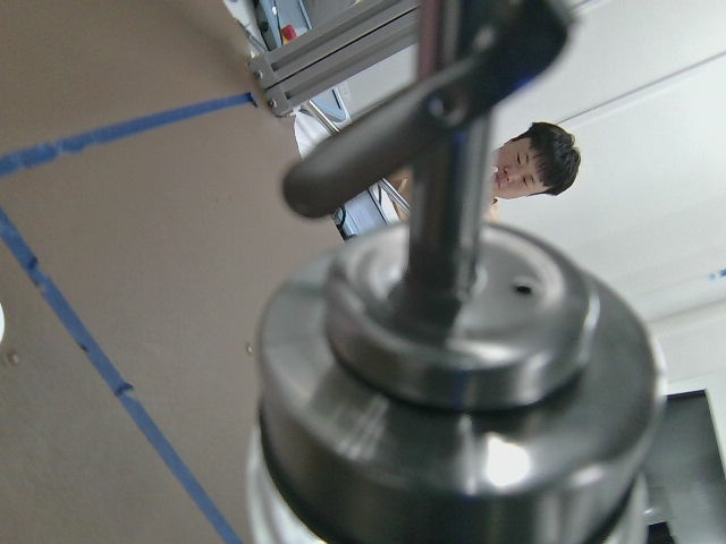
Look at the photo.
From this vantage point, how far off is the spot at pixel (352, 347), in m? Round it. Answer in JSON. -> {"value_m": 0.11}
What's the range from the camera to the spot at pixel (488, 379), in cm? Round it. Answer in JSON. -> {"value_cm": 10}
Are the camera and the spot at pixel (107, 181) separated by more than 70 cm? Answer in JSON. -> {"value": false}
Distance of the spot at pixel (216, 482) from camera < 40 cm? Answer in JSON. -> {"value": true}
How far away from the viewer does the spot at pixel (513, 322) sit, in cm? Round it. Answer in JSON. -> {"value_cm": 11}
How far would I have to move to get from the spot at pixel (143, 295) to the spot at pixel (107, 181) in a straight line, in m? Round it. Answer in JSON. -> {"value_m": 0.08}
